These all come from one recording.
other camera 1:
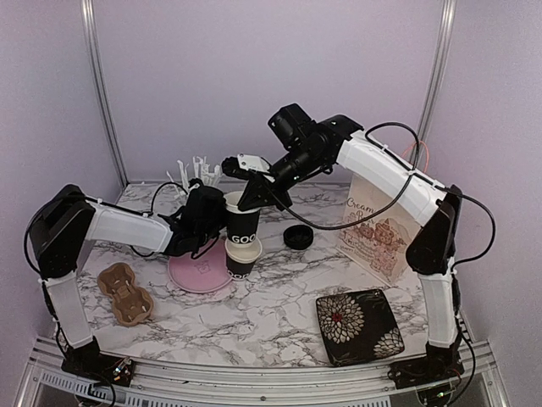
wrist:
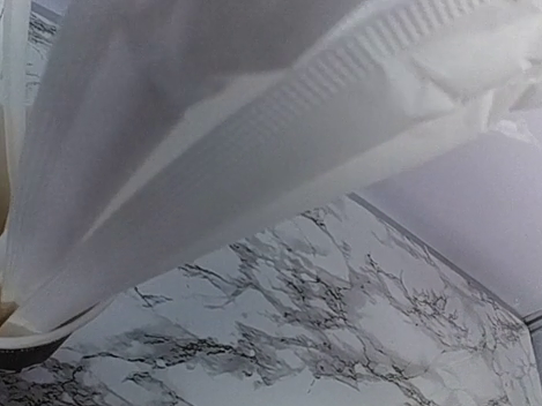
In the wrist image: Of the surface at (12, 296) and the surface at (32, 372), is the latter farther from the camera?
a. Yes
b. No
a. Yes

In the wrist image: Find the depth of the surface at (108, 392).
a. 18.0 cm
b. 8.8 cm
a. 18.0 cm

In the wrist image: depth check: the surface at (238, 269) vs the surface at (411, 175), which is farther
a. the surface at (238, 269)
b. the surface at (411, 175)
b. the surface at (411, 175)

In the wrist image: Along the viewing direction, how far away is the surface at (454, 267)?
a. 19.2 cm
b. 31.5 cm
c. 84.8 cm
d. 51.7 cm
d. 51.7 cm

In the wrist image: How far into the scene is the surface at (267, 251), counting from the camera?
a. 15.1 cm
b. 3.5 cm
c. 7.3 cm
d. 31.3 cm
d. 31.3 cm

